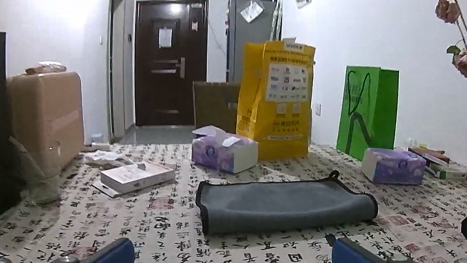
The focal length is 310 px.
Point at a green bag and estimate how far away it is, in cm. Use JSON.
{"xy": [368, 120], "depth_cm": 81.2}
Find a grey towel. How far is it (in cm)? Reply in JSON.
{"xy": [326, 209], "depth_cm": 48.0}
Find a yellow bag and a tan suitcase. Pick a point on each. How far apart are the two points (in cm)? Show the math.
Yellow bag: at (278, 70), depth ≈ 73.1 cm
Tan suitcase: at (45, 103), depth ≈ 53.8 cm
Offset across the image ≈ 50.3 cm
Depth offset = 73.1 - 53.8 = 19.3 cm
Straight-line distance = √(offset across the image² + depth offset²) = √(50.3² + 19.3²) = 53.9 cm
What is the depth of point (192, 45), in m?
4.679
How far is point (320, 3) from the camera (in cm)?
205.1
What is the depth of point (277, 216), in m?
0.456
